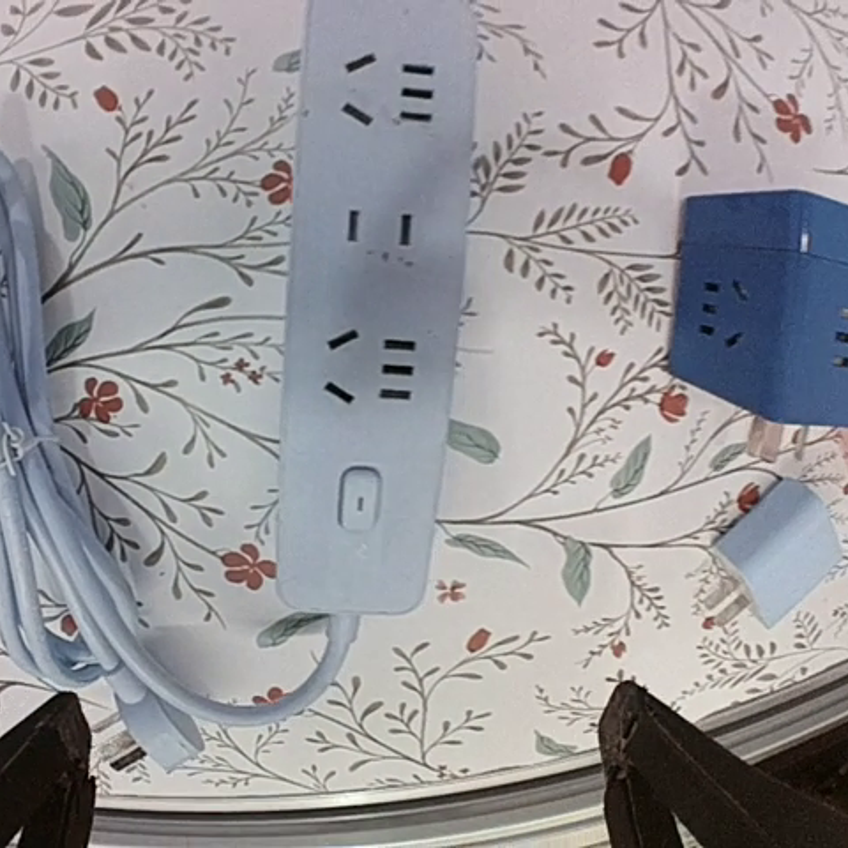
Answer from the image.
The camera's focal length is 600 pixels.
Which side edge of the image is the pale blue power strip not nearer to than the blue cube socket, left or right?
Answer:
right
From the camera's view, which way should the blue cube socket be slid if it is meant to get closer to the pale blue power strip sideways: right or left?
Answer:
left
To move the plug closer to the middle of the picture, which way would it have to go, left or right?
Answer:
right
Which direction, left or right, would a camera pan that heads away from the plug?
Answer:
right
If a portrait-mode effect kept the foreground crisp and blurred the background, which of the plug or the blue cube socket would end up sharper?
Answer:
the blue cube socket
